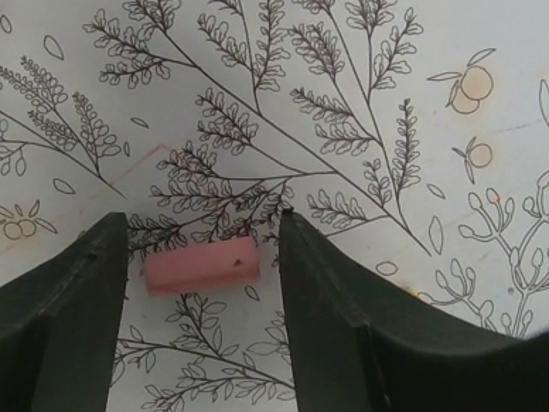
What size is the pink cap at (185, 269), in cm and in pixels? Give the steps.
True size ~ 3.1 cm
Edges: (145, 277), (258, 257)
Size in pixels = sqrt((258 - 145)**2 + (277 - 257)**2) = 115 px
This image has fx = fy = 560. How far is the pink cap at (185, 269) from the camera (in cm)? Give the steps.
Distance from the camera = focal length * true size / size in pixels = 560 * 3.1 / 115 = 15.1 cm
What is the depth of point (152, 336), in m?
0.160
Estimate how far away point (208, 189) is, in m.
0.153
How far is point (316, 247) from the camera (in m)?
0.112
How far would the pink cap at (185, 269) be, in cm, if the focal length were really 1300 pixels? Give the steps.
Distance from the camera = focal length * true size / size in pixels = 1300 * 3.1 / 115 = 35.0 cm
